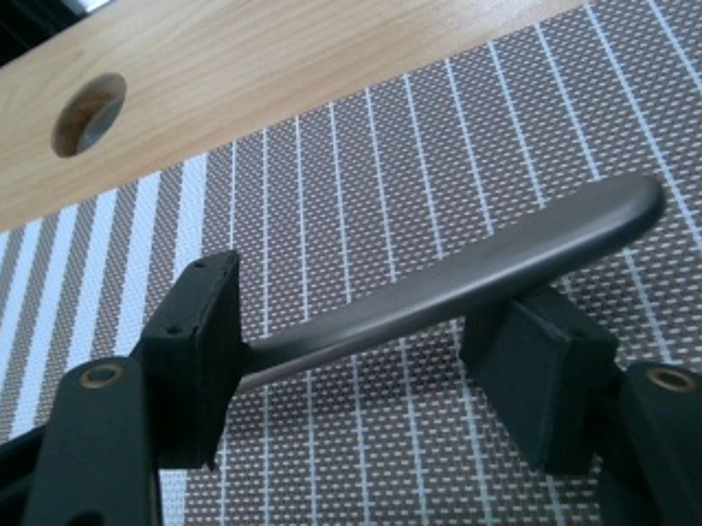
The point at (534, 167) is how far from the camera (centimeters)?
12.2 centimeters.

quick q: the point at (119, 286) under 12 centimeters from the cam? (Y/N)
N.

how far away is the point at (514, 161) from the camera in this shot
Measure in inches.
4.9 inches.

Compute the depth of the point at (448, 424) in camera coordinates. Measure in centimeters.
10.6 centimeters.

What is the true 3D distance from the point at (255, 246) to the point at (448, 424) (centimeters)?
7.7 centimeters.

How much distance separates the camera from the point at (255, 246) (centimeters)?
14.7 centimeters.

